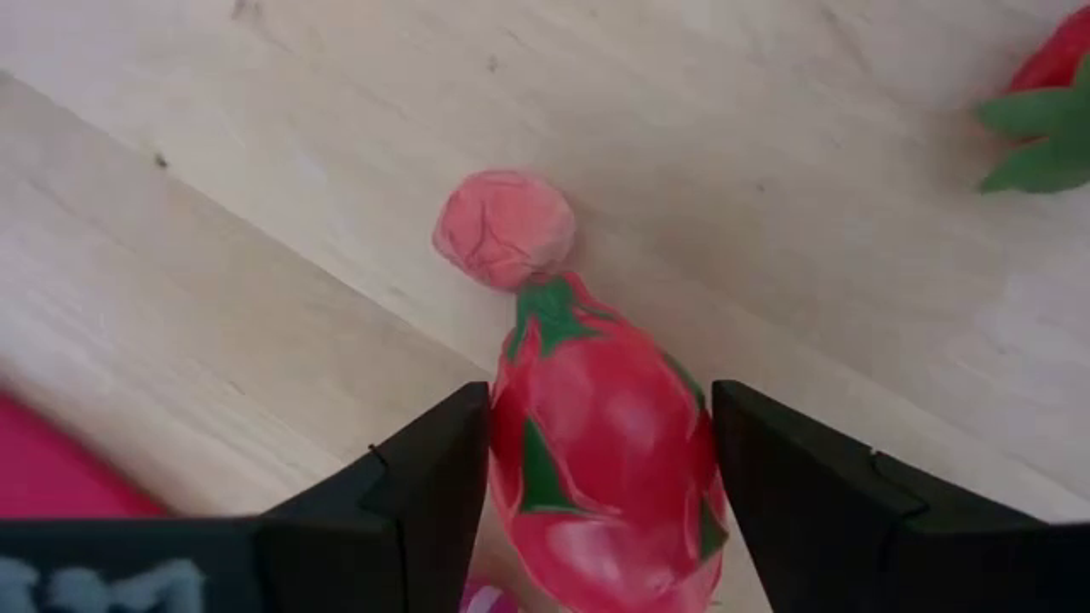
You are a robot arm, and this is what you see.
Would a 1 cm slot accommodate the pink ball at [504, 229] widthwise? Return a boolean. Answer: false
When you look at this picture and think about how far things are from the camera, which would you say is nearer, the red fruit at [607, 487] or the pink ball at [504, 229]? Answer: the red fruit
